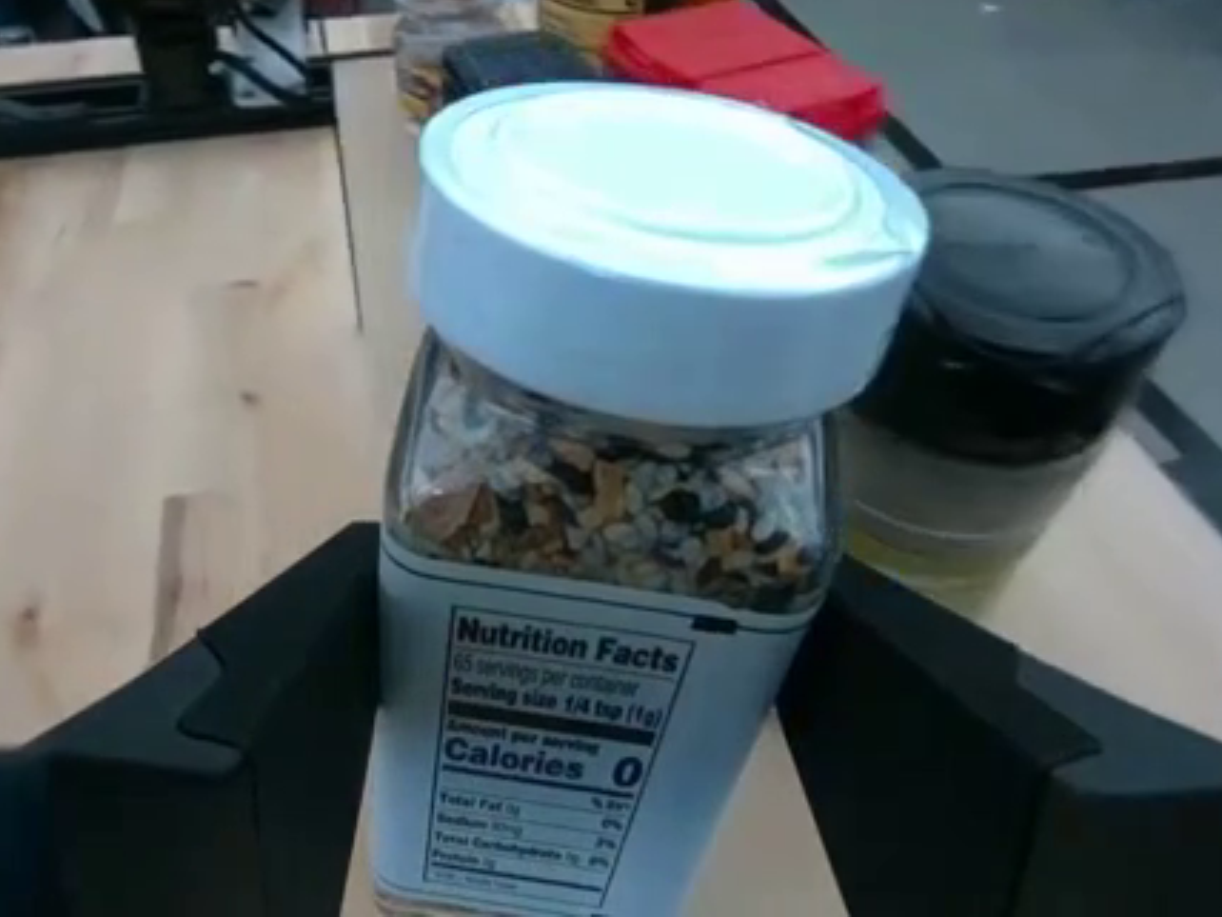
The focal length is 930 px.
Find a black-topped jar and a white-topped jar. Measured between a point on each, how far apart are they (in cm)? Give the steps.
Black-topped jar: at (1043, 315), depth ≈ 11.5 cm
White-topped jar: at (669, 247), depth ≈ 6.9 cm
Difference across the image ≈ 5.6 cm
Depth difference = 11.5 - 6.9 = 4.6 cm
Distance = √(difference across the image² + depth difference²) = √(5.6² + 4.6²) = 7.2 cm
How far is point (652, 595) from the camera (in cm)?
8.3
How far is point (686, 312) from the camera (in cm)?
6.7
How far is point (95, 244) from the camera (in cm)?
56.3
